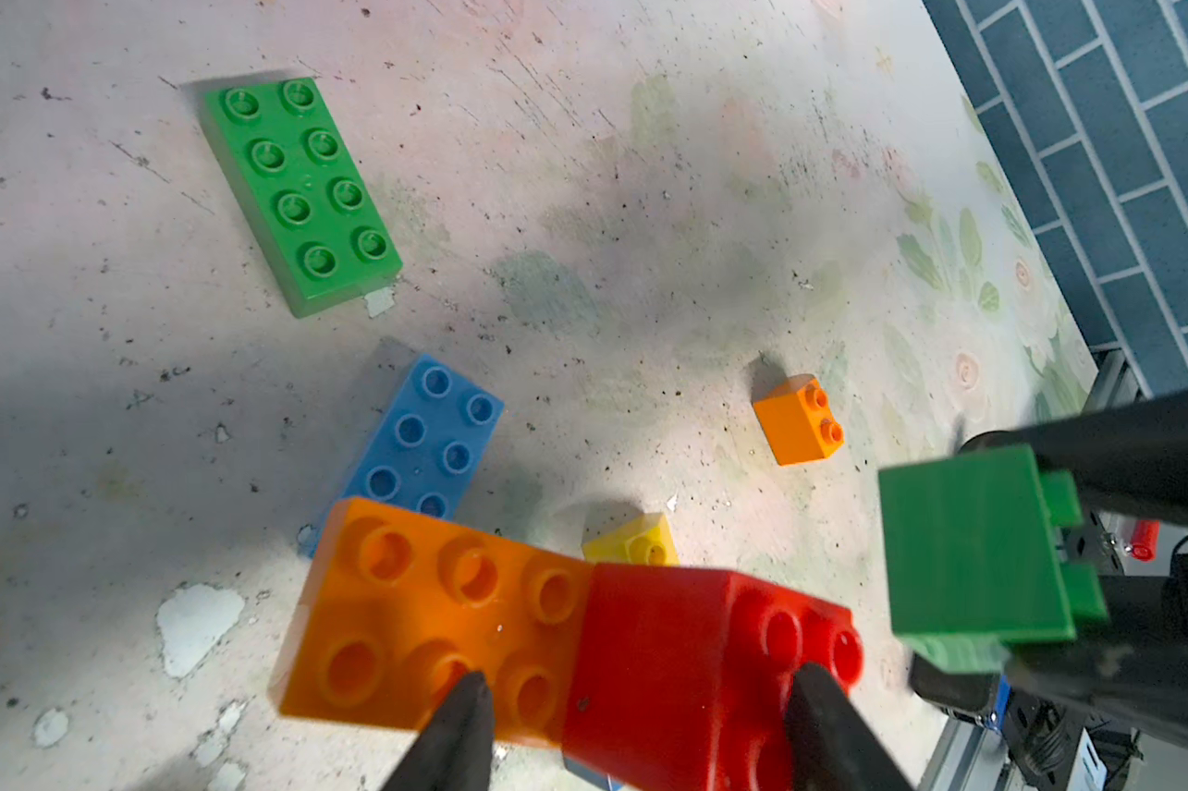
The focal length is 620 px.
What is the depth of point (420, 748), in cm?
7.6
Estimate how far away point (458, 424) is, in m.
0.20
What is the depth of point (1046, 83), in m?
0.56
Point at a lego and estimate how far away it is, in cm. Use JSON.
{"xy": [268, 124], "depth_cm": 18.7}
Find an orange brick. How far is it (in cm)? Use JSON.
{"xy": [429, 601], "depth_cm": 10.4}
